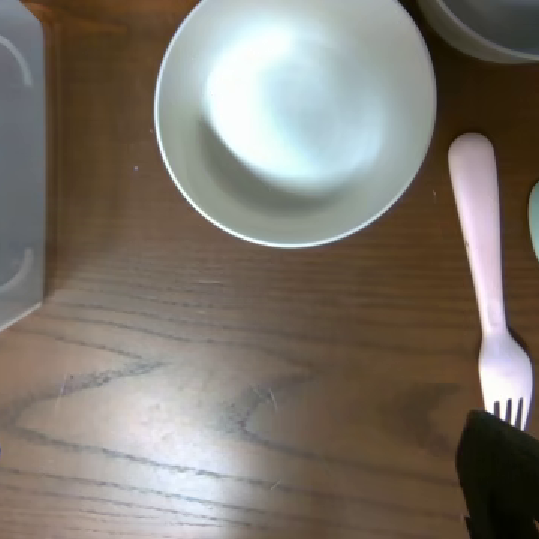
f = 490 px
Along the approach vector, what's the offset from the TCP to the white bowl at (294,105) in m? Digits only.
0.190
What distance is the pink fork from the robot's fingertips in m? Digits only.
0.214
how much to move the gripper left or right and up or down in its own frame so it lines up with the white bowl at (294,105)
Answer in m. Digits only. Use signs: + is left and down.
(-0.037, -0.043)
